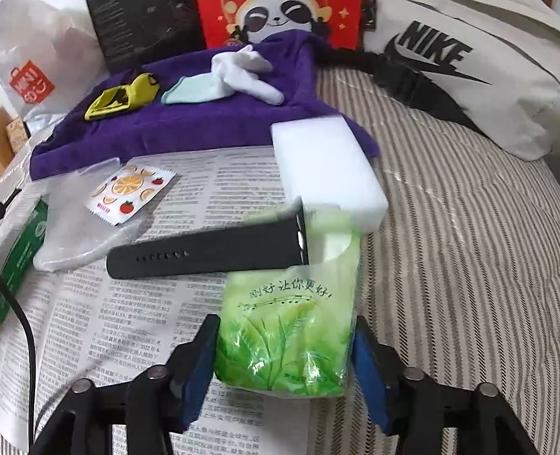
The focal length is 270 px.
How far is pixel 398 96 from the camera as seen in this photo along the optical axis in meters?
0.256

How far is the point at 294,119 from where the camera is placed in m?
0.182

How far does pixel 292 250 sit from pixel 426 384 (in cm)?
7.1

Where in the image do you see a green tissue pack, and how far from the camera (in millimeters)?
(286,335), 93 millimeters

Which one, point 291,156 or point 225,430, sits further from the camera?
point 291,156

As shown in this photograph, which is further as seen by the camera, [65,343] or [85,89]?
[85,89]

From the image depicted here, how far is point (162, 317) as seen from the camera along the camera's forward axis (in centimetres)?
13.1

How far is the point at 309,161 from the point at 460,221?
0.114 meters

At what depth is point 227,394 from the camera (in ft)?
0.346

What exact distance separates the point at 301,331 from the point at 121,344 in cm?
10.5

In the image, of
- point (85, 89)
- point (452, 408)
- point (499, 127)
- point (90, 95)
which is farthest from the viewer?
point (85, 89)

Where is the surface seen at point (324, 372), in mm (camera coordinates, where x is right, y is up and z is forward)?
(16, -52, 86)

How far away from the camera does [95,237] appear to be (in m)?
0.162

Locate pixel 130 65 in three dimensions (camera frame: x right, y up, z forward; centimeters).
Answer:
(-26.7, 29.8, 36.4)

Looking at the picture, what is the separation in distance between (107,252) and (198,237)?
0.305ft

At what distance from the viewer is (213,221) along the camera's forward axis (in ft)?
0.553

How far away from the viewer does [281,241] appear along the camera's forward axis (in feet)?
0.357

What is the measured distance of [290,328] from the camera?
0.095m
